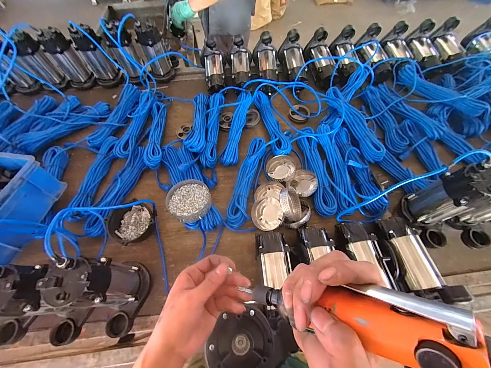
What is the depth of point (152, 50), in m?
0.921
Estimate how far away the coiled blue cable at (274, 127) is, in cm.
85.7
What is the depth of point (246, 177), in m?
0.713
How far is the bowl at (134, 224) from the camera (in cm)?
66.9
